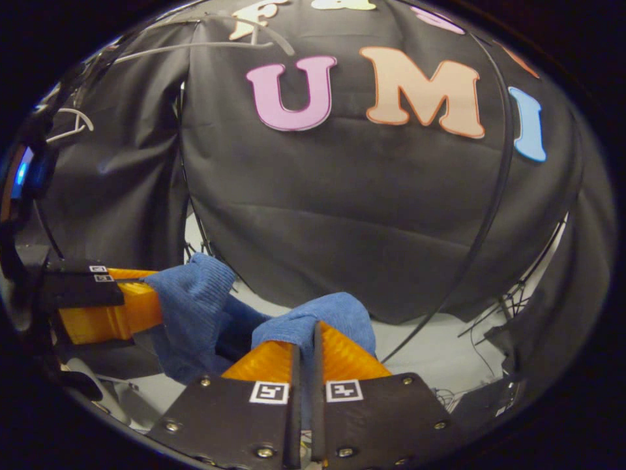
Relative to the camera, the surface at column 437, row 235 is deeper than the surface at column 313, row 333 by 0.439 m.
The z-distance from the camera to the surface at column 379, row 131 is 0.460 m.
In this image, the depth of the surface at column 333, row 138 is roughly 0.506 m.
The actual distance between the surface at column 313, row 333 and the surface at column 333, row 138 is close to 0.538 m.
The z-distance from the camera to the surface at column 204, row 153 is 0.636 m.
